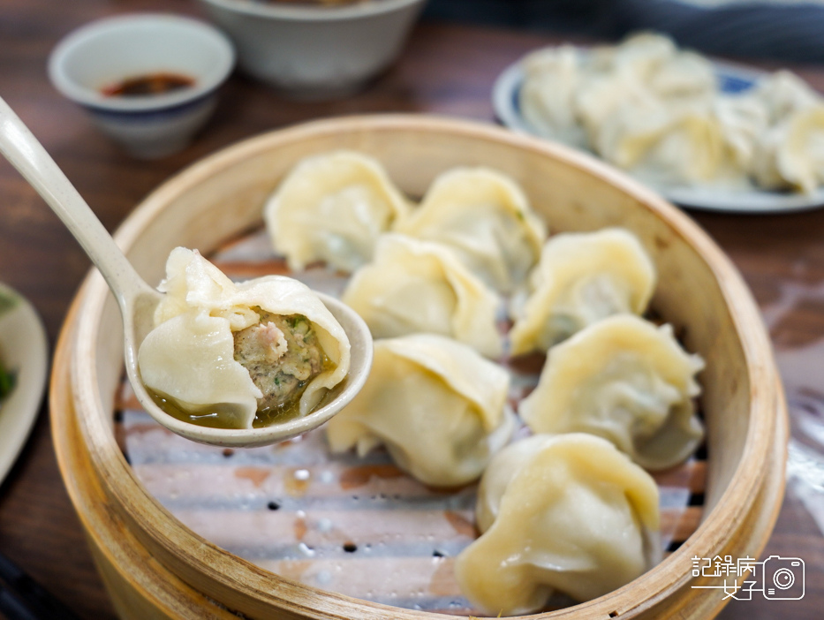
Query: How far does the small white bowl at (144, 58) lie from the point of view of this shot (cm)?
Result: Depth: 41.4 cm.
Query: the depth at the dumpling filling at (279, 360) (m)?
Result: Roughly 0.225 m.
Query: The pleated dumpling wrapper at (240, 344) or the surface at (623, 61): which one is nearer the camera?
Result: The pleated dumpling wrapper at (240, 344) is nearer the lens.
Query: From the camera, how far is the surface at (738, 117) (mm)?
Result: Roughly 400 mm.
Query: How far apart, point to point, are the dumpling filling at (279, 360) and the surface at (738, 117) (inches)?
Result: Approximately 10.6 in.
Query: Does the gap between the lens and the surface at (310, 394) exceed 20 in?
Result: Nope
